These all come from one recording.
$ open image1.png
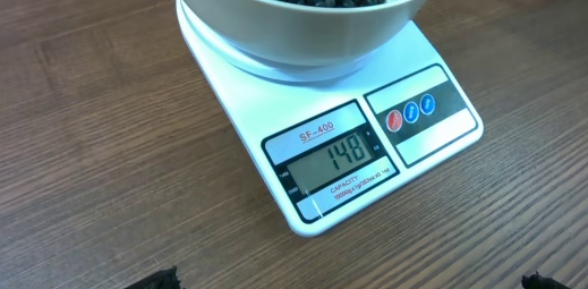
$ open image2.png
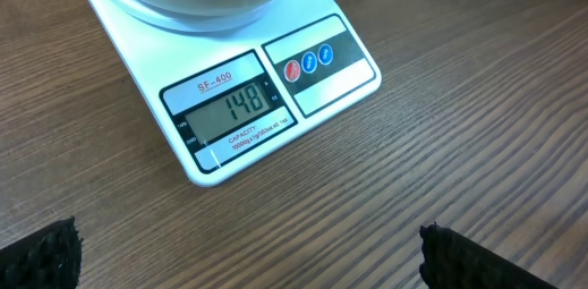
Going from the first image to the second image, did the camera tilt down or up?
down
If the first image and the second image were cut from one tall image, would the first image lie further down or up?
up
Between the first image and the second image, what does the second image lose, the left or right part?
left
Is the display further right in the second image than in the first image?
no
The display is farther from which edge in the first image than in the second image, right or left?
left
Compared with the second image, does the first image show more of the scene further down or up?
up
